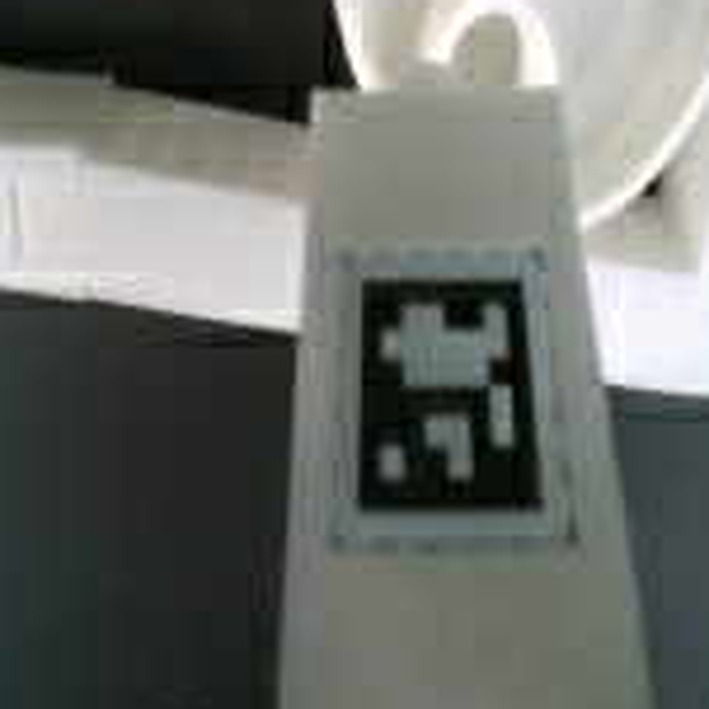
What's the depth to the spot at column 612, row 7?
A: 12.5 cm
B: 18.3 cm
B
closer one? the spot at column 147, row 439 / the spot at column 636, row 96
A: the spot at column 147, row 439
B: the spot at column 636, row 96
B
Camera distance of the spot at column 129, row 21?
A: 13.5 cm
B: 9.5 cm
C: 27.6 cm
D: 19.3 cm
D
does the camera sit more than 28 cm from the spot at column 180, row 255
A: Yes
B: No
B
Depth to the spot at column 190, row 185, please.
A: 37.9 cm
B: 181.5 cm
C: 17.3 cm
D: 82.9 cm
C
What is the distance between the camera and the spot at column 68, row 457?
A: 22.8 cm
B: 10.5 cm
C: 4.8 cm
A
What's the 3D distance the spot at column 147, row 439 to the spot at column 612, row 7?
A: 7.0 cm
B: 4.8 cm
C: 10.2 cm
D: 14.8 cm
D
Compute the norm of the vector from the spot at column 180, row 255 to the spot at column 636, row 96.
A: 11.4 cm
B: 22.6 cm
A
